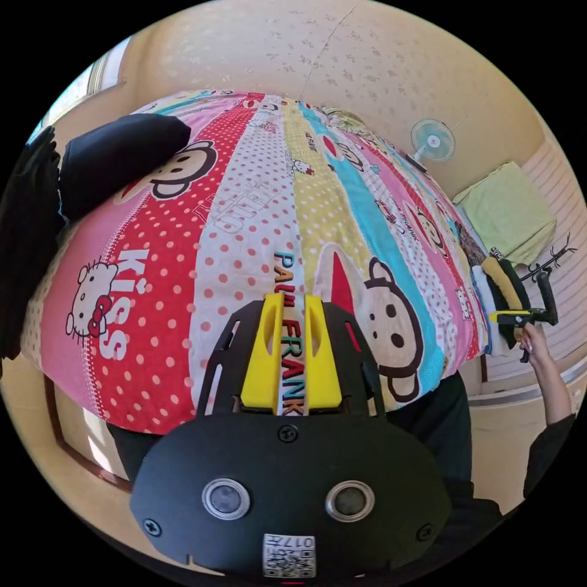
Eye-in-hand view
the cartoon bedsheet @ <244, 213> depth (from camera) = 18.7 centimeters
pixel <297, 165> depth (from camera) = 28.4 centimeters
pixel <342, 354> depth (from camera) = 7.9 centimeters
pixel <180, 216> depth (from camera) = 16.3 centimeters
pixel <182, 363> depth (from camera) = 11.5 centimeters
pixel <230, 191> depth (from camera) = 20.0 centimeters
